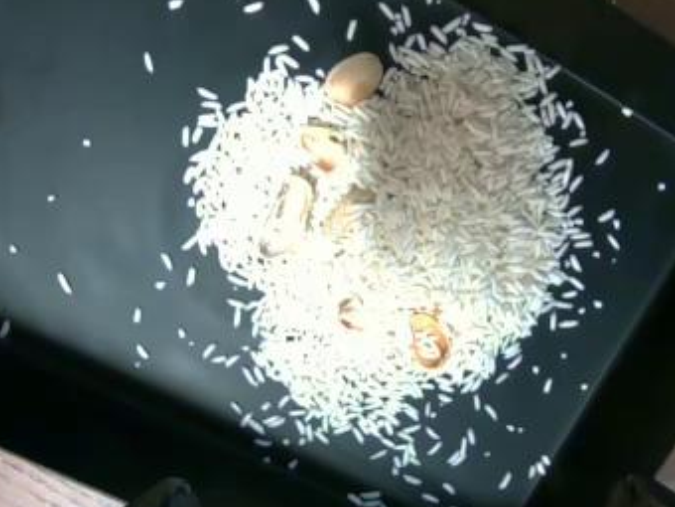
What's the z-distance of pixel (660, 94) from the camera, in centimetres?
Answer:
19.5 cm
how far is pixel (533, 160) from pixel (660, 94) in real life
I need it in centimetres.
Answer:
4.3 cm
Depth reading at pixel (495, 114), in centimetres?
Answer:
20.7 cm
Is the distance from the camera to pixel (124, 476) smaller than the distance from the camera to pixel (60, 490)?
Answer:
yep
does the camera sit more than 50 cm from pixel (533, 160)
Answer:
nope
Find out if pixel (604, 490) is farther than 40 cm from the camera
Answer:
nope
